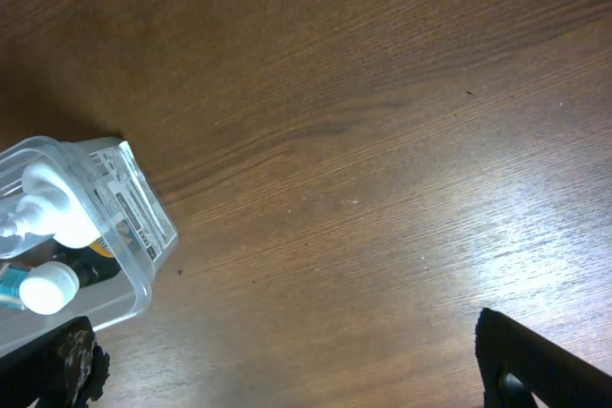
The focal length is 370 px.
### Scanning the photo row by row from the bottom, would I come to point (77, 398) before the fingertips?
yes

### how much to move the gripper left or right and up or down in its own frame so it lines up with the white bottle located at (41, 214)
left: 13.2cm, then down: 2.2cm

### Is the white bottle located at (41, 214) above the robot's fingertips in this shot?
yes

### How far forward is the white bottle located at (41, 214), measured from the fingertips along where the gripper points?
11.4cm

